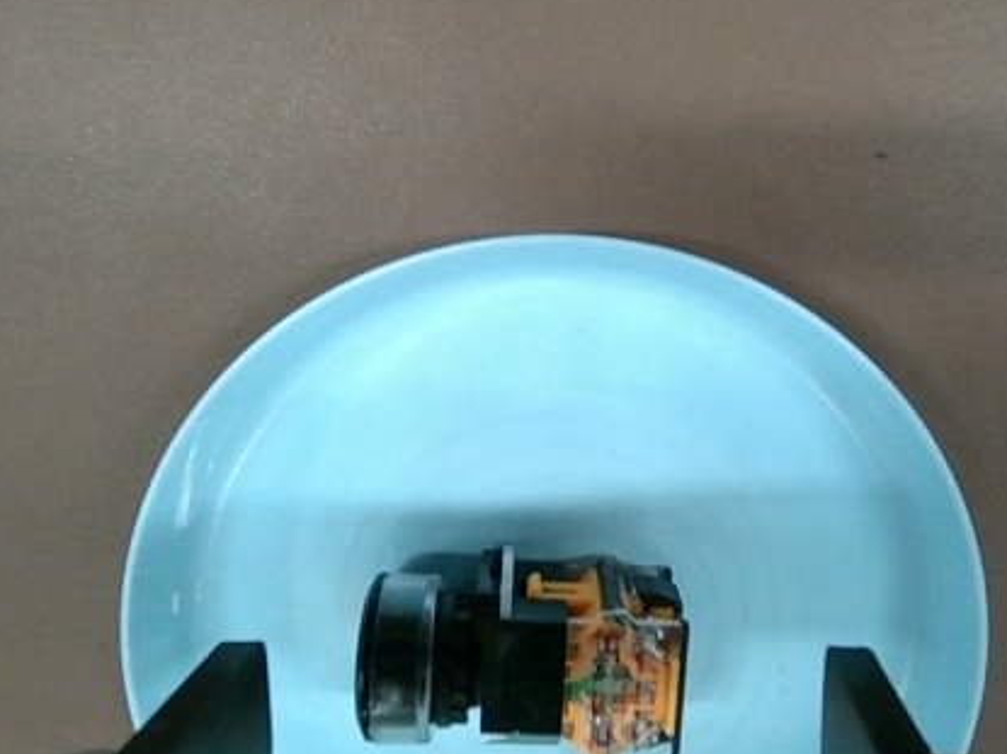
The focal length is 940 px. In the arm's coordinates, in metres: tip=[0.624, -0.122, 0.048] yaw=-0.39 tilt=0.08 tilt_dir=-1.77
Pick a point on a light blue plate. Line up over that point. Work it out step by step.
Light blue plate: at (552, 393)
Going straight down, the gripper lands at: (551, 637)
Offset right in the picture: about 0.001 m
Offset up in the picture: about 0.043 m
Picture right, in the arm's axes = (cos(yaw), sin(yaw)) = (cos(-0.39), sin(-0.39)) = (0.925, -0.380)
Picture up, in the arm's axes = (-sin(yaw), cos(yaw)) = (0.380, 0.925)
Move = offset right * picture right + offset up * picture up = 0.001 * (0.925, -0.380) + 0.043 * (0.380, 0.925) = (0.017, 0.039) m
New position = tip + move = (0.624, -0.122) + (0.017, 0.039) = (0.641, -0.083) m
Distance to move = sqrt(0.017^2 + 0.039^2) = 0.043 m
Lined up already (within 0.02 m)? 0.043 >= 0.02, so no
